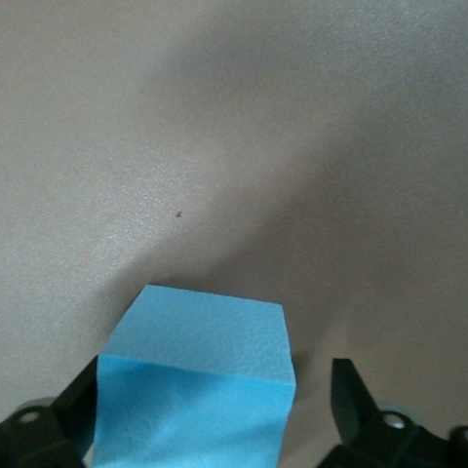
Distance from the fingertips to the blue block @ x=196, y=385: 2 inches.
